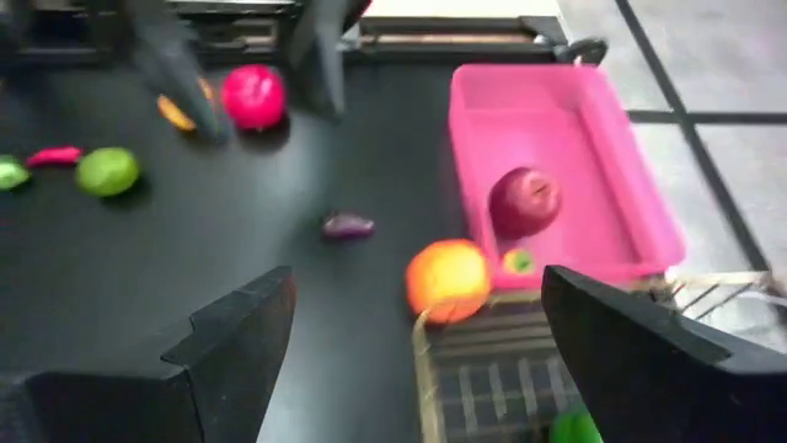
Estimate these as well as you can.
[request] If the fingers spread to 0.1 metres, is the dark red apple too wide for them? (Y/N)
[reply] N
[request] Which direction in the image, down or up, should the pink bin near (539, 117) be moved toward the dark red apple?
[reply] down
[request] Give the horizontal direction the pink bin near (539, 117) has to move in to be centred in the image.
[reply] left
